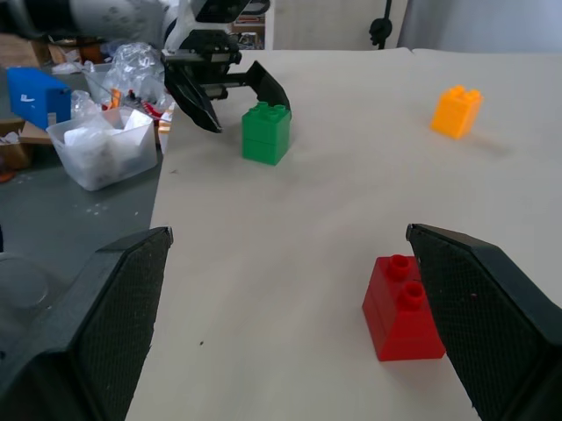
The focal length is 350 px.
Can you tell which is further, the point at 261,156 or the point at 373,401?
the point at 261,156

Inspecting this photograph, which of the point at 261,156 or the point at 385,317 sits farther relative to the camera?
the point at 261,156

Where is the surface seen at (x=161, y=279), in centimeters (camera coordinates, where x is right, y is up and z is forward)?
(-3.0, -1.9, 9.1)

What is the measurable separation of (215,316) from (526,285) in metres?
0.139

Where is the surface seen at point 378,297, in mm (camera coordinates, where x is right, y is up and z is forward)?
(46, -40, 156)

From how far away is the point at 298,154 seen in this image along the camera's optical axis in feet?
1.013

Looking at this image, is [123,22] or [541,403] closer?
[541,403]

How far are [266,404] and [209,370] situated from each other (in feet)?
0.094

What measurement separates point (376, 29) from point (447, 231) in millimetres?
1110

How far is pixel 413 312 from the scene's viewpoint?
134 millimetres

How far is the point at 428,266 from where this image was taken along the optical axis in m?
0.092

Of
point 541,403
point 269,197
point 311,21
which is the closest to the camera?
point 541,403

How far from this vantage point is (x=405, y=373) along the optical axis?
6.01 inches

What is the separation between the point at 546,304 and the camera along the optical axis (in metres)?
0.061

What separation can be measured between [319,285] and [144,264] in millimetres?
127

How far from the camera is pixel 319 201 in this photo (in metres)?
0.255

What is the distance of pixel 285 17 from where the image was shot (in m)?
1.044

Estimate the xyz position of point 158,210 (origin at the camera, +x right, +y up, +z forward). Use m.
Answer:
(-0.082, -0.001, 0.240)

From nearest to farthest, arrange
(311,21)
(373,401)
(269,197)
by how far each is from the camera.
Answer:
(373,401) < (269,197) < (311,21)

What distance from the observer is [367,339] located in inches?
6.55

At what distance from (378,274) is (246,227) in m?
0.099

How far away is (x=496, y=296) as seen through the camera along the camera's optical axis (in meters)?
0.065
